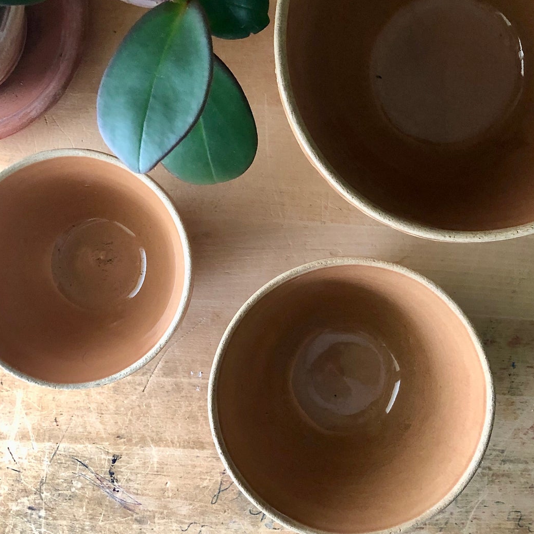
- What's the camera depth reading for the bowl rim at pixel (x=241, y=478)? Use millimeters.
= 413
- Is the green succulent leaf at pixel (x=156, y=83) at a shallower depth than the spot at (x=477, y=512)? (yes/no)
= Yes.
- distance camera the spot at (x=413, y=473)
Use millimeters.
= 439
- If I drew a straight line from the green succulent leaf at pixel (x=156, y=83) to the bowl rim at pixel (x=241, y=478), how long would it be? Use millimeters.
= 189
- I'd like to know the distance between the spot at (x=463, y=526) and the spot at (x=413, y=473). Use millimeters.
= 69
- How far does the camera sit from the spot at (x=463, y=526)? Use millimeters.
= 485
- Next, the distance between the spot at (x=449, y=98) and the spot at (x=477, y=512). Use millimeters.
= 232
